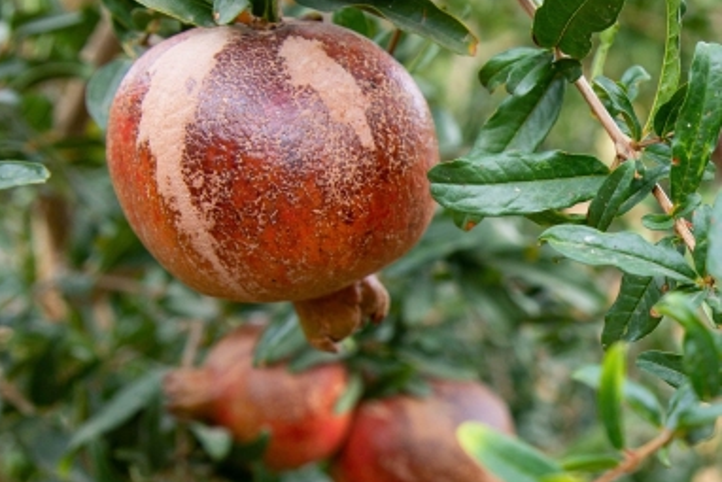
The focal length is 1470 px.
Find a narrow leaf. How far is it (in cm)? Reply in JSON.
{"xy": [516, 182], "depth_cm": 37.8}
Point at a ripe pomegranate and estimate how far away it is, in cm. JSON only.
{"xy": [275, 165], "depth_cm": 37.9}
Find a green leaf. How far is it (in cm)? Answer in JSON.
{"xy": [394, 12], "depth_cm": 40.2}
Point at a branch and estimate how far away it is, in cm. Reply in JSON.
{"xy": [530, 10], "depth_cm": 39.6}
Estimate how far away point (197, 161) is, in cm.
38.2
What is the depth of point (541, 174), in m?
0.38
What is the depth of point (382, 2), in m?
0.40
